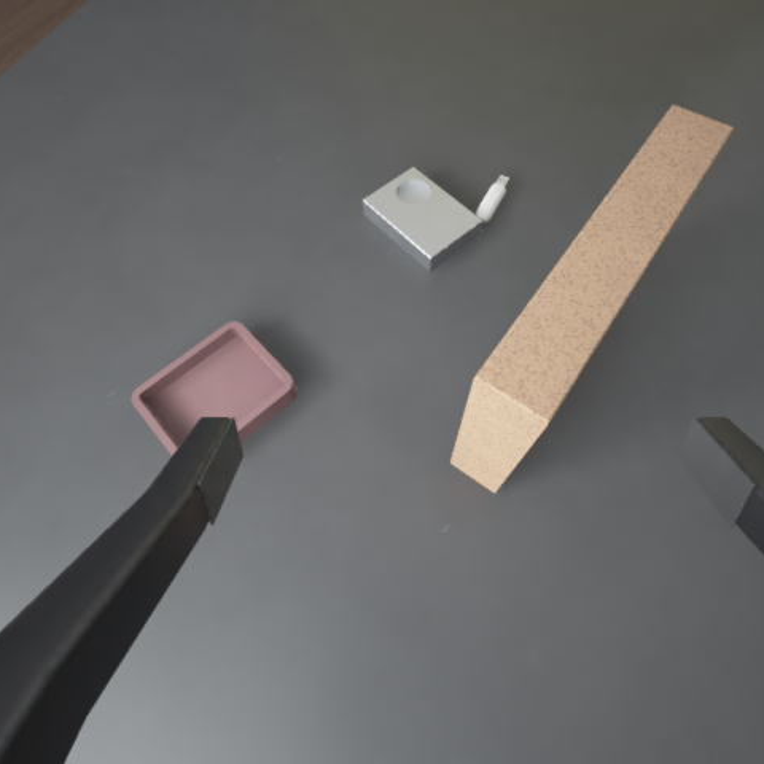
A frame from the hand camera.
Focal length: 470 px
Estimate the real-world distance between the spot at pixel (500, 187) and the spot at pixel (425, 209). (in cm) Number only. 7.0
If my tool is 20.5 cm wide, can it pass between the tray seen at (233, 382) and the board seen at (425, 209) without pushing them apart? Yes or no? No.
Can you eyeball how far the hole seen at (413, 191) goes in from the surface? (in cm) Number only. 0.4
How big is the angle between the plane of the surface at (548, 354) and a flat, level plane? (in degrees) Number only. 0
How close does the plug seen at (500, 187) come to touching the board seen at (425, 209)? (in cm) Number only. 0.5
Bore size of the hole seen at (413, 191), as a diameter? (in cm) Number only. 2.8
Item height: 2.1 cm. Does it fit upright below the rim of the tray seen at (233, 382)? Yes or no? No.
